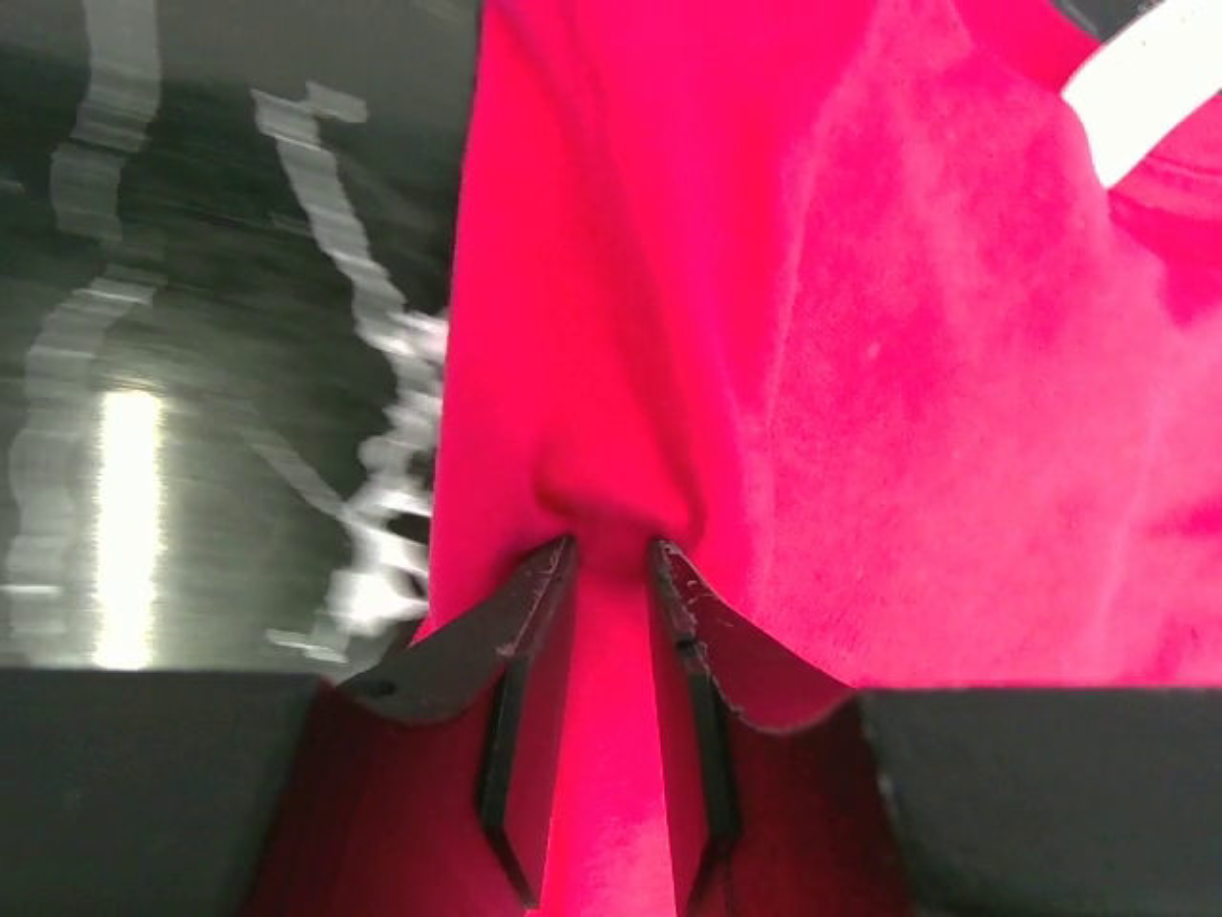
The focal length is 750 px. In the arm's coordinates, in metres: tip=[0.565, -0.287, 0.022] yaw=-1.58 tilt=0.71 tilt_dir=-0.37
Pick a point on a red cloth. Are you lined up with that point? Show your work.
Red cloth: at (812, 314)
Where the gripper would land if lowered straight down: (604, 562)
Offset right in the image ≈ 0.041 m
Offset up in the image ≈ 0.048 m
Image right, in the arm's axes = (cos(yaw), sin(yaw)) = (cos(-1.58), sin(-1.58)) = (-0.009, -1.000)
Image up, in the arm's axes = (-sin(yaw), cos(yaw)) = (1.000, -0.009)
Move = offset right * image right + offset up * image up = 0.041 * (-0.009, -1.000) + 0.048 * (1.000, -0.009) = (0.048, -0.041) m
Goal = tip + move = (0.565, -0.287) + (0.048, -0.041) = (0.613, -0.328) m
Length of the move = sqrt(0.048^2 + (-0.041)^2) = 0.063 m
Lined up (within 0.02 m)? 0.063 >= 0.02, so no
